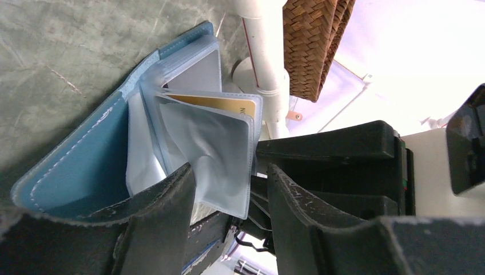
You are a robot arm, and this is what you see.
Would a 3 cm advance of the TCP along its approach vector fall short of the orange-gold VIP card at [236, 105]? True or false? False
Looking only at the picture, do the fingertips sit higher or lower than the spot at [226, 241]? Higher
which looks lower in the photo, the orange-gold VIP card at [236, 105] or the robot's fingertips The robot's fingertips
